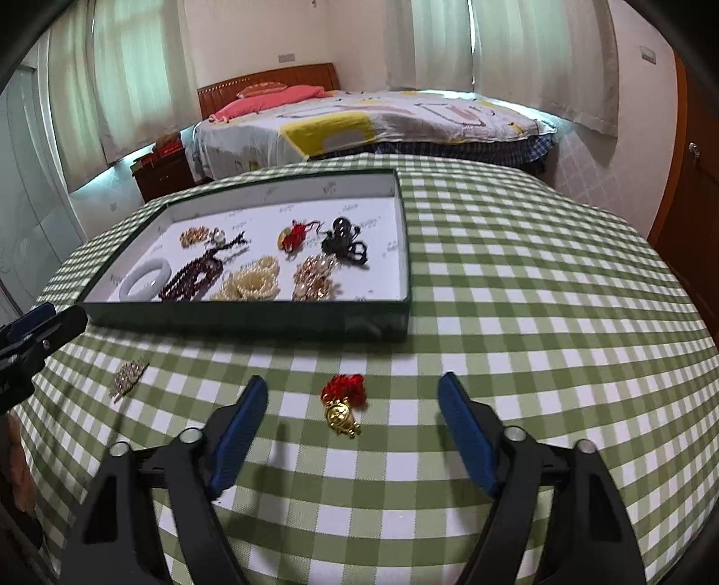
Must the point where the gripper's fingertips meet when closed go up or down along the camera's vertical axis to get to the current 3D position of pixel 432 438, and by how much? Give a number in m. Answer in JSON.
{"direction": "down", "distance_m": 0.027}

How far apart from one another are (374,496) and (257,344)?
0.380ft

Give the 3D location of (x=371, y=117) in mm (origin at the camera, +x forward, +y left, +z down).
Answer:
(532, -49, -449)

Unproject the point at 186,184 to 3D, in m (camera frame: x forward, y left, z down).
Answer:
(1.738, 1.297, -0.988)

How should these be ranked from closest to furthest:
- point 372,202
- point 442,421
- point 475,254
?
point 442,421
point 475,254
point 372,202

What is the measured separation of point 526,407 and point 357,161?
0.481 meters

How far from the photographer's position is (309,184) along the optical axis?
0.299 m

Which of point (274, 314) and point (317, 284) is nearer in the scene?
point (274, 314)

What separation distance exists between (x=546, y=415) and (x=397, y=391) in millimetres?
88

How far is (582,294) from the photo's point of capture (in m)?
0.171

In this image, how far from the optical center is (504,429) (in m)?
0.072

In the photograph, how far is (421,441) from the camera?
120 millimetres

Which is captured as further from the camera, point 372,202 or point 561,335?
point 372,202

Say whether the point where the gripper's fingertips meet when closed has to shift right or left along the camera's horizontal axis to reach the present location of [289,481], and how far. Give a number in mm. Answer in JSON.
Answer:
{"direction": "left", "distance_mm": 30}

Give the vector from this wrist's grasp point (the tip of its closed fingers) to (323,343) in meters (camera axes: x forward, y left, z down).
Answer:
(0.038, 0.017, -0.016)

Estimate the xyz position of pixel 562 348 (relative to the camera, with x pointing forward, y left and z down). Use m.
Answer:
(0.142, -0.141, 0.026)

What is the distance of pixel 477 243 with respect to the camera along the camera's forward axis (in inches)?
8.93

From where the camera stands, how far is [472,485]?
10.0 centimetres

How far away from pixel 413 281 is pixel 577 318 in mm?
135

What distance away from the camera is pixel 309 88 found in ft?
5.578

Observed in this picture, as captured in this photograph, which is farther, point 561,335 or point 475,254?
point 475,254

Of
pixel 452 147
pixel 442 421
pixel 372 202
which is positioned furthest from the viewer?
pixel 452 147

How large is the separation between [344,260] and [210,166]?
164.3 cm

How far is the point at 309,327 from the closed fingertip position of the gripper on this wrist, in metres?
0.045

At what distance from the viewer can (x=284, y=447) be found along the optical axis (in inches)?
4.87

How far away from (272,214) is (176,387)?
220 mm

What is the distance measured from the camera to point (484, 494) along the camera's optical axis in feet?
0.312
